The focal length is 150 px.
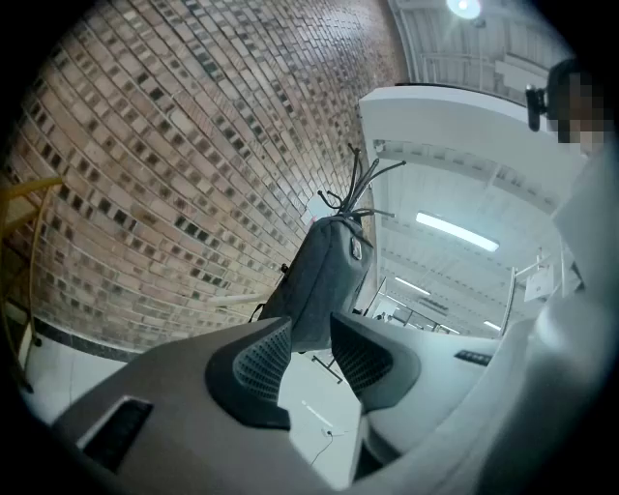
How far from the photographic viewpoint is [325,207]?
3.869ft

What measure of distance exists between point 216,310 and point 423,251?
3.484m

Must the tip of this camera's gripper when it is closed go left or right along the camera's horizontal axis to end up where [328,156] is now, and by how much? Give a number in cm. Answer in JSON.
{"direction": "right", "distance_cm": 12.3}

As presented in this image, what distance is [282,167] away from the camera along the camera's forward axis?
75.6 cm

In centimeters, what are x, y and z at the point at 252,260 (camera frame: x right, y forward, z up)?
(-35.2, 85.4, -9.3)

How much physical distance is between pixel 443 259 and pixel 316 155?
3.133m

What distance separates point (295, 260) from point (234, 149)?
1.910ft

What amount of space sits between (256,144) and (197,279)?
2.424 feet

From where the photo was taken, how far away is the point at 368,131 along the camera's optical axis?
116.9cm

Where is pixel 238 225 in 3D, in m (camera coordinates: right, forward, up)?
(-0.371, 0.703, 0.102)

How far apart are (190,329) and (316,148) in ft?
4.600

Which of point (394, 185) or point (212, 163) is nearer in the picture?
point (212, 163)

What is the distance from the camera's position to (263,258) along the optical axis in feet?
2.986

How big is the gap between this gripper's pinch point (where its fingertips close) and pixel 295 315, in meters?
0.248

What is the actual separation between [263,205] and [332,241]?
54.6cm

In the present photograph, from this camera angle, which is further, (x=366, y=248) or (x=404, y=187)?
(x=404, y=187)

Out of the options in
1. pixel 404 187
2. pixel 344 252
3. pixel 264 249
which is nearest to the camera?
pixel 344 252

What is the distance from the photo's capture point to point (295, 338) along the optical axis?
321 mm

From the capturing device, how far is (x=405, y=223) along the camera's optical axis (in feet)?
8.198

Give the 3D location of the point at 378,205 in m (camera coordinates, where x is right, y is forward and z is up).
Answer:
(1.088, 2.164, 0.641)

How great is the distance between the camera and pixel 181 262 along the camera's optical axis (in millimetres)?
541

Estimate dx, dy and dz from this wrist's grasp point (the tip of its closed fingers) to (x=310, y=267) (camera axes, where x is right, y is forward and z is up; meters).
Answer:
(-0.007, 0.237, 0.001)

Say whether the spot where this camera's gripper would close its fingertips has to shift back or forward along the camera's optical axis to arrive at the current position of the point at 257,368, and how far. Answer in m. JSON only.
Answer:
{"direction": "back", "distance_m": 0.043}

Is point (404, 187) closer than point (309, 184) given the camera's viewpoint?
No

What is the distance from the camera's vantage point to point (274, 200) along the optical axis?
80.6 centimetres

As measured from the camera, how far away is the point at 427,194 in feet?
5.471

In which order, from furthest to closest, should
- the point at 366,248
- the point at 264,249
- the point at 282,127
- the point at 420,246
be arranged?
the point at 420,246, the point at 264,249, the point at 282,127, the point at 366,248
